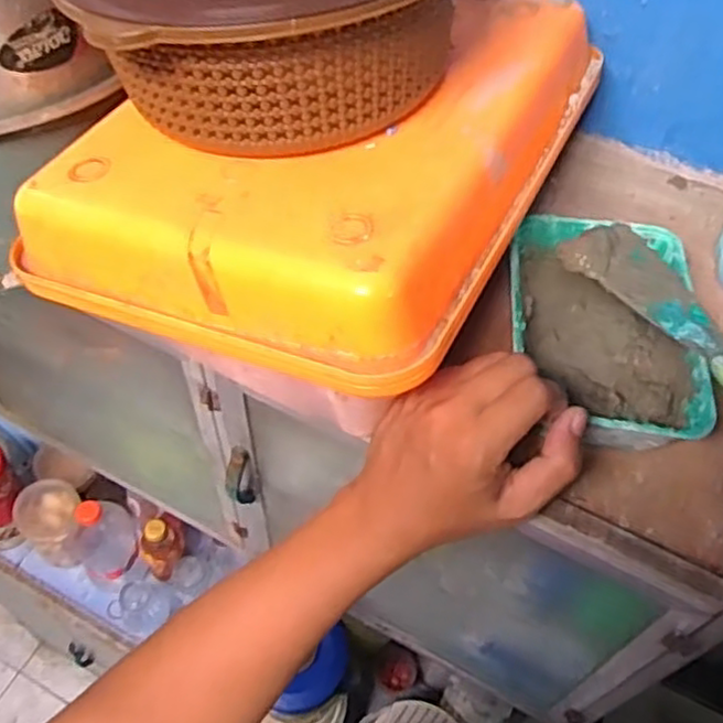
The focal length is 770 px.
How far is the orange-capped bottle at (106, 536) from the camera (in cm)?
110.2
